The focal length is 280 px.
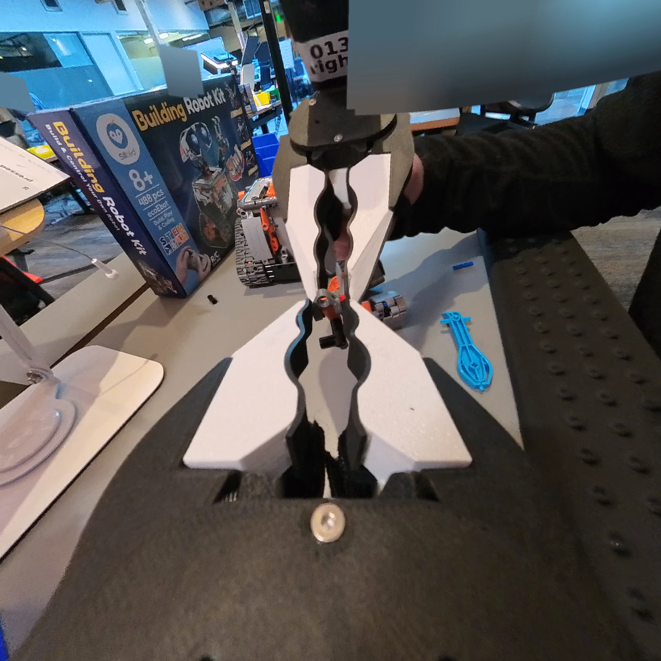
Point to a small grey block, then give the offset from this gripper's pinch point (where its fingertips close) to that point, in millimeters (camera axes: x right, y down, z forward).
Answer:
(388,307), offset (55, -6, 114)

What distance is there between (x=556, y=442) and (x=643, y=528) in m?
0.049

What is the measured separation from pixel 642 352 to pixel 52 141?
560 millimetres

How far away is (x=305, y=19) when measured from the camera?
0.473ft

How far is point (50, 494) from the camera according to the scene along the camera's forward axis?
0.228 meters

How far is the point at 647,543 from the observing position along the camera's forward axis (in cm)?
13.8

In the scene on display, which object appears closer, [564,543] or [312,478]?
[564,543]

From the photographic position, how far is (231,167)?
48.1cm

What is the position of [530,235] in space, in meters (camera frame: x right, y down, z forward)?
(0.242, -0.115, 0.336)

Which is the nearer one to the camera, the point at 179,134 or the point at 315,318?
the point at 315,318

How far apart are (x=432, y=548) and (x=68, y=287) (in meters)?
3.221

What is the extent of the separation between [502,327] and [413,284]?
0.115m

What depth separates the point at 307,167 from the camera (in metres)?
0.180

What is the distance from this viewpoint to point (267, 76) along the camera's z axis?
407.6cm

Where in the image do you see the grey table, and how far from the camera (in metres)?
(221,322), 0.359 metres

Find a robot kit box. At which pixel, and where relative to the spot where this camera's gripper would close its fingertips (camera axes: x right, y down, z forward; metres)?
[143,200], offset (-0.224, -0.140, 0.181)

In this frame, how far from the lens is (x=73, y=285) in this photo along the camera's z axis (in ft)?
7.737

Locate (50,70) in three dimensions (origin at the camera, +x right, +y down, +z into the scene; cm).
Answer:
(-467.8, -434.5, 463.3)

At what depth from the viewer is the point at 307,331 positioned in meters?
0.120

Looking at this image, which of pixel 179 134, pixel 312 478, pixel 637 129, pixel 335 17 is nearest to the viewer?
pixel 335 17
